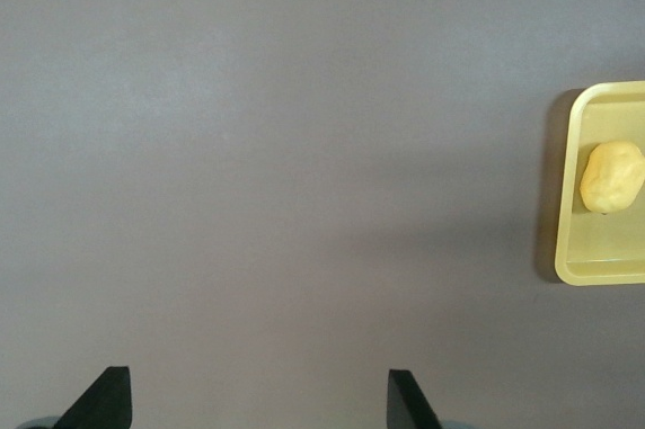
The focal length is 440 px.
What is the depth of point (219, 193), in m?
0.59
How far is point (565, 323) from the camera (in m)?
0.61
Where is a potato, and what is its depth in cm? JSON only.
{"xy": [611, 176], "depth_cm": 53.5}
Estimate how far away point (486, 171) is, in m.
0.57
